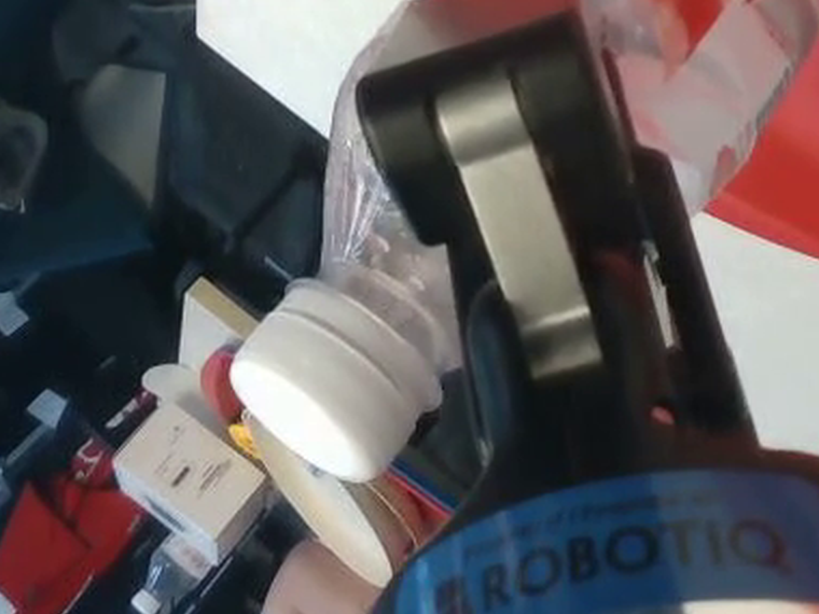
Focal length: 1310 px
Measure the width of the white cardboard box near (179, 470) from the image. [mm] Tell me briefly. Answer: The white cardboard box near (179, 470) measures 168 millimeters across.
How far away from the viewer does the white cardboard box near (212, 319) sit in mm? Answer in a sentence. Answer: Along the camera's viewing axis, the white cardboard box near (212, 319) is 1292 millimeters out.
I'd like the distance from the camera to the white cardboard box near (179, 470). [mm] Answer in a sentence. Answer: From where the picture was taken, the white cardboard box near (179, 470) is about 1434 millimeters away.
